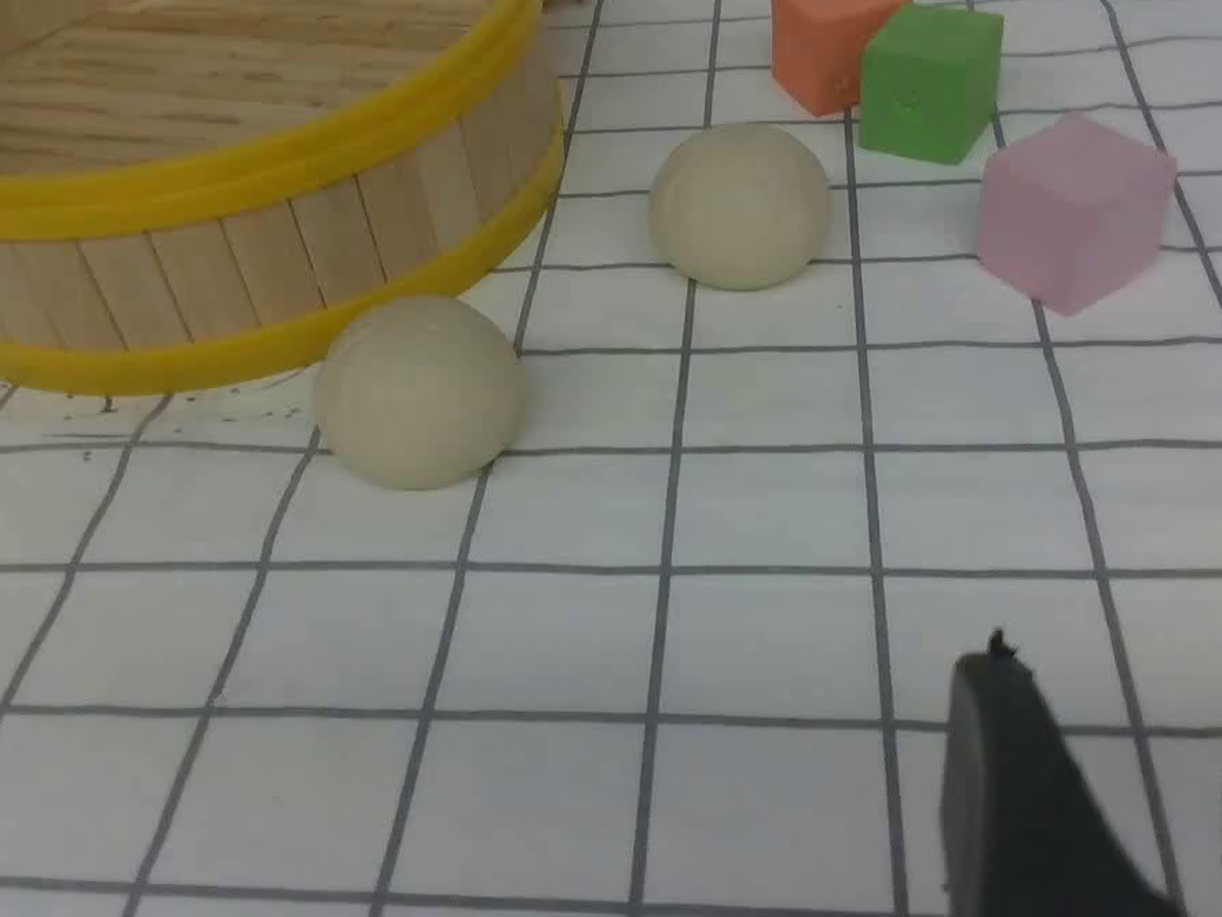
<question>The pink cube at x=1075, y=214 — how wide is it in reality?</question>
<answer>5.1 cm</answer>
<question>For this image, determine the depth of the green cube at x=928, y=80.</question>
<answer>38.0 cm</answer>
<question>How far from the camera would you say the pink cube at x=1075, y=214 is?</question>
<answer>31.8 cm</answer>
